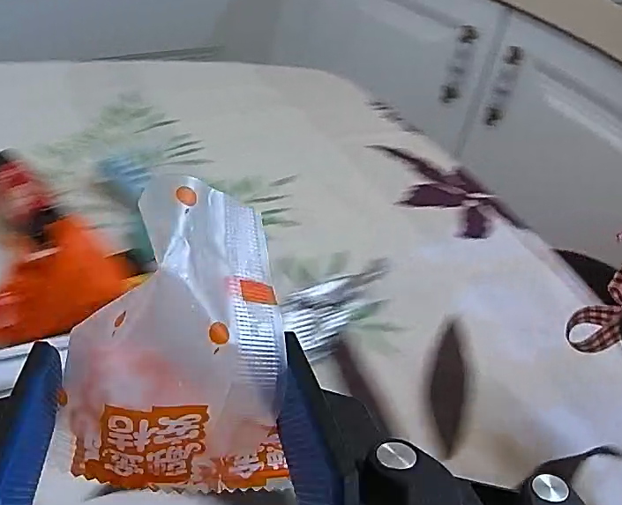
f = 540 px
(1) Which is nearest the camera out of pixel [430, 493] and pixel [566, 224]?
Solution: Pixel [430, 493]
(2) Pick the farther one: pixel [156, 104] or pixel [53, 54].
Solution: Pixel [53, 54]
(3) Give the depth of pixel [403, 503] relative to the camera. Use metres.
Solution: 0.073 metres
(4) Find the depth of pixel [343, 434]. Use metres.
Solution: 0.089 metres
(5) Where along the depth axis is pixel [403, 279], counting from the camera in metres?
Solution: 0.292 metres
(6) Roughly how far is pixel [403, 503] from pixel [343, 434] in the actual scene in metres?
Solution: 0.019 metres
